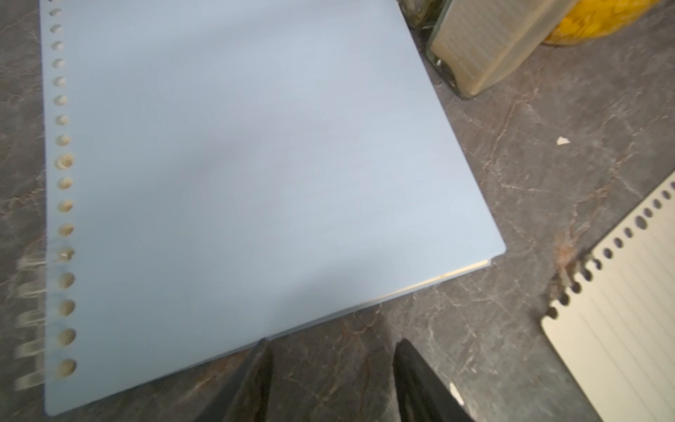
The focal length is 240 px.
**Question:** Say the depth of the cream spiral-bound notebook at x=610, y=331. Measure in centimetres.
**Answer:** 11.3 cm

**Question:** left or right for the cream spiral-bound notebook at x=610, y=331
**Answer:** right

